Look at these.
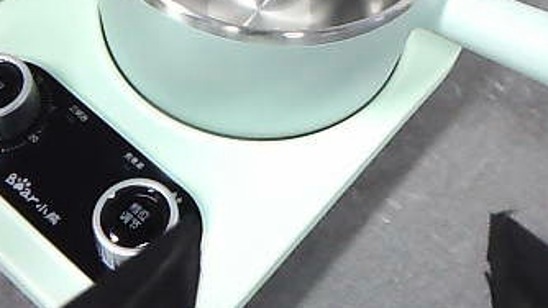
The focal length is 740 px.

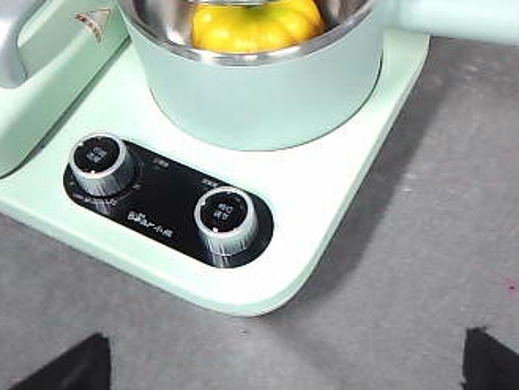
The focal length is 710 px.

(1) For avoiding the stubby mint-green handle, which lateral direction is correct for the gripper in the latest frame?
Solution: left
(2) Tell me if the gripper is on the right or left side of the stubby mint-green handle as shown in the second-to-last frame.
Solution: left
